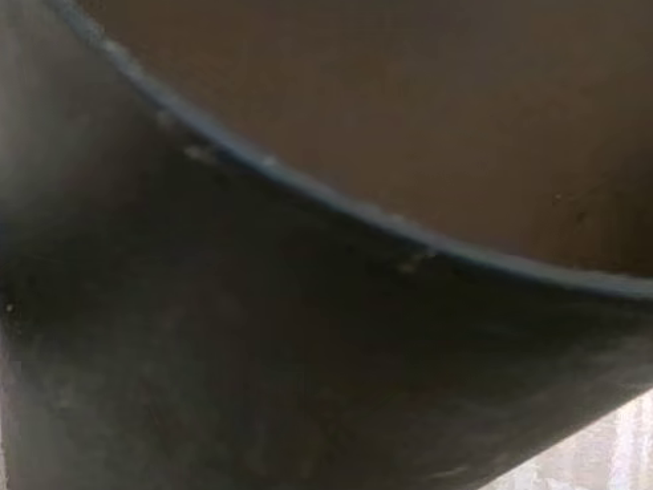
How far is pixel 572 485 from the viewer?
0.186m

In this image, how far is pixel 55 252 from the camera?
8.3 cm

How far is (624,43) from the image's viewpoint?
5.28 inches

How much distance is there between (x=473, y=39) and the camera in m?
0.154
